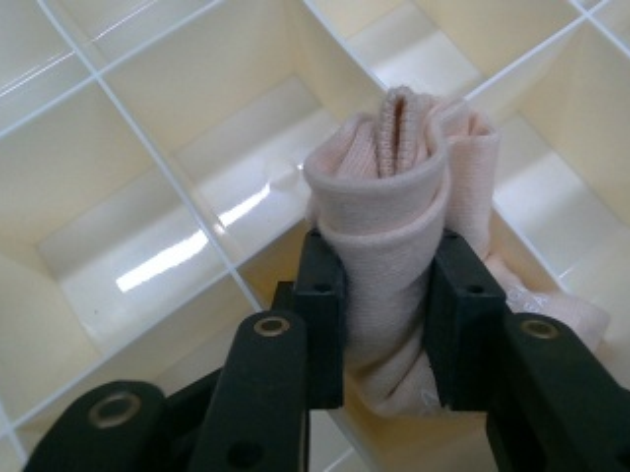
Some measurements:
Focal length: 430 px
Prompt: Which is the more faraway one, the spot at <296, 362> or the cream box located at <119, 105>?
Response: cream box located at <119, 105>

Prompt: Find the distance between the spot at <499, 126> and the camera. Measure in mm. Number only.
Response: 153

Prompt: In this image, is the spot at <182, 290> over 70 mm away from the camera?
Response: Yes.

